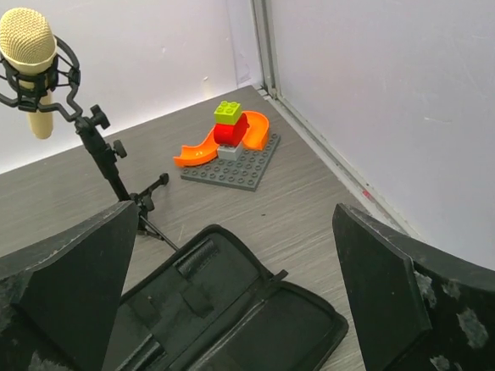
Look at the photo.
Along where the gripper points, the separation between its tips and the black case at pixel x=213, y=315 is 48 millimetres.
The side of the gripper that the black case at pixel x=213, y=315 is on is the left.
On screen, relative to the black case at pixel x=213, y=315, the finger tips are higher.
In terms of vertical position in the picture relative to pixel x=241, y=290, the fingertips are further up.
